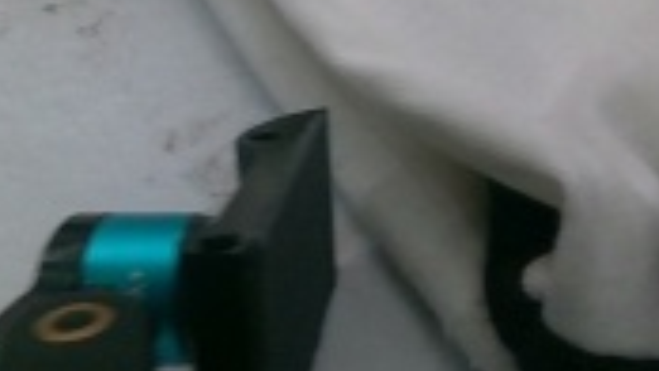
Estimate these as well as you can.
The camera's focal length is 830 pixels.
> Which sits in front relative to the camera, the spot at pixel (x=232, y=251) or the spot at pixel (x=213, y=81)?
The spot at pixel (x=232, y=251)
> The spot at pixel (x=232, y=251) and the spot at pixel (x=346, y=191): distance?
3.0 centimetres
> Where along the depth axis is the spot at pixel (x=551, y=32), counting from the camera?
10.3 centimetres
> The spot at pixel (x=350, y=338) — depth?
10.6 centimetres
